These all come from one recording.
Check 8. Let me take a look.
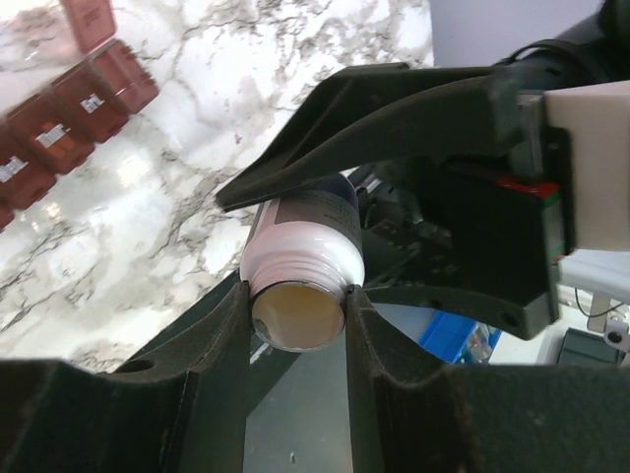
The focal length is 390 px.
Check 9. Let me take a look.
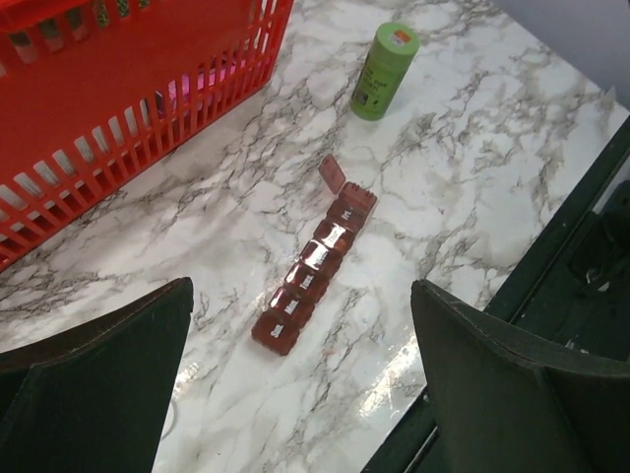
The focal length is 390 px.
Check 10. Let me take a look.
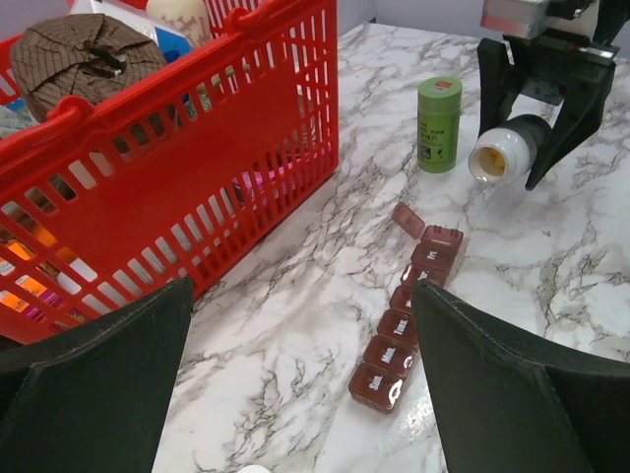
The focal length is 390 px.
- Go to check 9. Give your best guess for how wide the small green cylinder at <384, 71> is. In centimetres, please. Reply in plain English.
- 4.6 cm or so.
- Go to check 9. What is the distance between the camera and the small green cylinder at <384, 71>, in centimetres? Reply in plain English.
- It's 42.7 cm away.
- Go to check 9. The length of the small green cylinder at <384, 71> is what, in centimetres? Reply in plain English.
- My estimate is 11.3 cm.
